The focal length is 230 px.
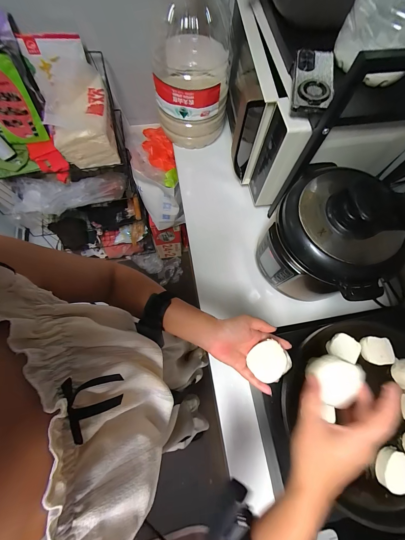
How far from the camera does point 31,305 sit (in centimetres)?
20.8

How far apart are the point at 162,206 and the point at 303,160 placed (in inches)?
23.06

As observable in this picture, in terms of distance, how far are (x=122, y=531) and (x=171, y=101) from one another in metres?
0.852

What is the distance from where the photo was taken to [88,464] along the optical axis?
0.204m

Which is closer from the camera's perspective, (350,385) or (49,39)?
(350,385)

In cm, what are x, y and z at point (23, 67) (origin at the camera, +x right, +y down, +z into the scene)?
(-52.1, -59.1, 67.3)

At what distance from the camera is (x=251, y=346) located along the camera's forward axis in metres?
0.396

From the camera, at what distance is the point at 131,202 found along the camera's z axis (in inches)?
43.35

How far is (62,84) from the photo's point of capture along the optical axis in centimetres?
66.4

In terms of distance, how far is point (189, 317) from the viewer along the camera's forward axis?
380 mm

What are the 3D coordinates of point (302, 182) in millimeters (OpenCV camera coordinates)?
(217, -190, 501)

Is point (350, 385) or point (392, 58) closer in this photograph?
point (350, 385)

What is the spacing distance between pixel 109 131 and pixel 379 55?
694 millimetres

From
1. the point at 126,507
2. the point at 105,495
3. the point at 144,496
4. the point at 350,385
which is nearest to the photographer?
the point at 105,495

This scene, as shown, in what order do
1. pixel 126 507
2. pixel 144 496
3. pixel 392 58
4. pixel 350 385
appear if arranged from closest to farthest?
pixel 126 507
pixel 144 496
pixel 350 385
pixel 392 58

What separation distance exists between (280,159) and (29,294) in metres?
0.552

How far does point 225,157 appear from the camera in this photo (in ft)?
2.799

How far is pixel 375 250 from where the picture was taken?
0.441 meters

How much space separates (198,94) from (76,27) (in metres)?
0.458

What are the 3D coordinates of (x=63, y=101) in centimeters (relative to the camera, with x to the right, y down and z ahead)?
(-41.7, -50.6, 69.4)

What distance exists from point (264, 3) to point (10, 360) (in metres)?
0.865

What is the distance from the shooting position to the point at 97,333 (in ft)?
0.808

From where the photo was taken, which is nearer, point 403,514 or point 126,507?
point 126,507
